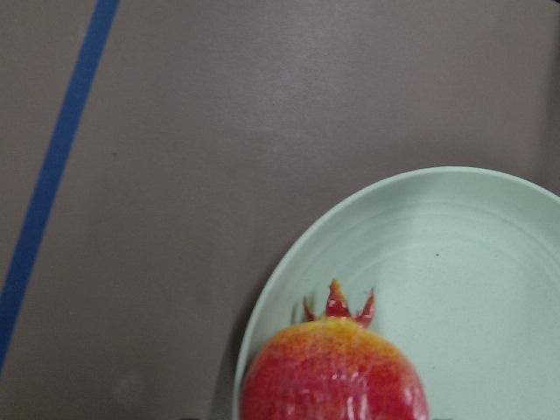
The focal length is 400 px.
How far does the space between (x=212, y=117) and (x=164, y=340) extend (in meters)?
0.116

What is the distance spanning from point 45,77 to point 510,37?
266 mm

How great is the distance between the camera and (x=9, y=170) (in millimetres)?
192

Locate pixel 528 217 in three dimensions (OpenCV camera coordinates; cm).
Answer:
(13.5, 0.5, 21.8)

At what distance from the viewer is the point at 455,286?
0.731 feet

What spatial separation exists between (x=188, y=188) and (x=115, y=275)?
0.055 m

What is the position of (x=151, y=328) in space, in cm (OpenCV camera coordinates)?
(-6.3, 5.9, 19.9)

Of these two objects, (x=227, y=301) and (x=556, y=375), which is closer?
(x=227, y=301)

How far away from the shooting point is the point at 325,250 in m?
0.200

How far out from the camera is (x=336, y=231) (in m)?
0.198

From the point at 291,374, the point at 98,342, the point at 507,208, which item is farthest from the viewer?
the point at 507,208

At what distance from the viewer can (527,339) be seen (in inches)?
8.99

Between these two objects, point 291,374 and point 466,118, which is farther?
point 466,118

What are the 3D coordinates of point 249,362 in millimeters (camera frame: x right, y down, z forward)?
(-13, 68, 178)

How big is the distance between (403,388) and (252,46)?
179 millimetres

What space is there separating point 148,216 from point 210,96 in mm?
70

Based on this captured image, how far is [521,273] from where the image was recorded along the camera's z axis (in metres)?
0.227

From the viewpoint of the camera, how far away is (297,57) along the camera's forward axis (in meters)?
0.222

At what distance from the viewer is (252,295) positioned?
0.209 metres

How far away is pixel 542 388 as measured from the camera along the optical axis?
0.228 meters

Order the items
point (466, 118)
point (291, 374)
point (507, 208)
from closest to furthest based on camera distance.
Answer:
point (291, 374) → point (507, 208) → point (466, 118)

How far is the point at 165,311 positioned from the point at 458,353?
0.520 feet

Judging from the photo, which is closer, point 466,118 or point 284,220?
point 284,220
